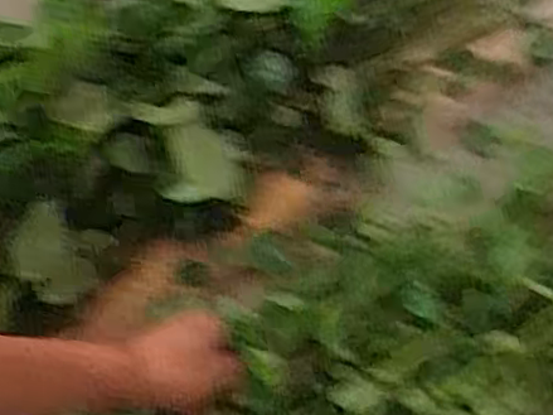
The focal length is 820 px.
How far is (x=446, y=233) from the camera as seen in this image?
0.709 meters

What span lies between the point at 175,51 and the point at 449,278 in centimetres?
29.5

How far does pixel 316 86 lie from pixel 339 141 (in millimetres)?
54

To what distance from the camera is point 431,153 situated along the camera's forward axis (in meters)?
0.753

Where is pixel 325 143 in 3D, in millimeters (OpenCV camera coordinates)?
(43, -57, 733)

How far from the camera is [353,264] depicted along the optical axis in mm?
694

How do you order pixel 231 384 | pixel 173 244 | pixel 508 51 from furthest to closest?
pixel 508 51
pixel 173 244
pixel 231 384

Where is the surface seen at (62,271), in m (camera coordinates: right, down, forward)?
(-0.171, 0.051, 0.643)

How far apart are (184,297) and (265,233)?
87 millimetres

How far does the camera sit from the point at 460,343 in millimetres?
653

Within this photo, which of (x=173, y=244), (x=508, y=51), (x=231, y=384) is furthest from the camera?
(x=508, y=51)

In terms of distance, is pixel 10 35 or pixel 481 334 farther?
pixel 10 35

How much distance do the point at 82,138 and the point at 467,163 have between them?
35.5 centimetres

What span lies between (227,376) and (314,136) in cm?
23.3

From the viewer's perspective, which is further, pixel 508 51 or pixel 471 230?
pixel 508 51

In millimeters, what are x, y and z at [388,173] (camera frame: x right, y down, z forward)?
(100, -30, 736)

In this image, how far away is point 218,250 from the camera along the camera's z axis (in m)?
0.690

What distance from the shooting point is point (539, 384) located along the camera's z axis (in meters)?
0.641

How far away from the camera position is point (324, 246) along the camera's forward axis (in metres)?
0.705

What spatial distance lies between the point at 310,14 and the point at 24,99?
245 millimetres

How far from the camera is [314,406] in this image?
0.631 meters

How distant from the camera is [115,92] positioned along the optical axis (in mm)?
653
